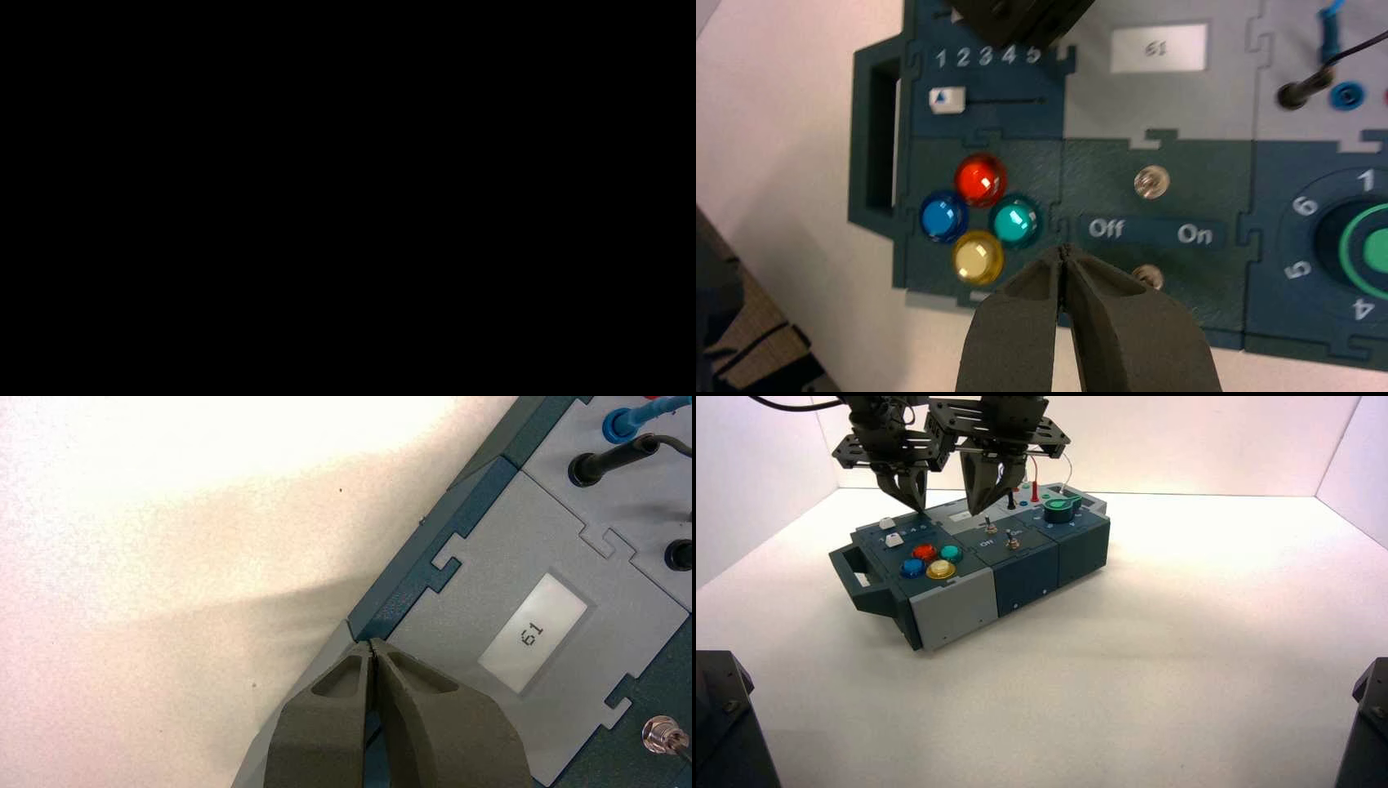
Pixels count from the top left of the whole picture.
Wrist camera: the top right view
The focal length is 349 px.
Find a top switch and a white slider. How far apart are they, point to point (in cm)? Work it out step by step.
Top switch: at (1152, 181), depth ≈ 18.9 cm
White slider: at (945, 98), depth ≈ 20.4 cm
Difference in the image plane ≈ 12.6 cm
Depth difference = 20.4 - 18.9 = 1.5 cm
Straight-line distance = √(difference in the image plane² + depth difference²) = √(12.6² + 1.5²) = 12.7 cm
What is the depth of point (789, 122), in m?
0.356
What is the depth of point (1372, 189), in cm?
16.4
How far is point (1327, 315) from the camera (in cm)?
16.8
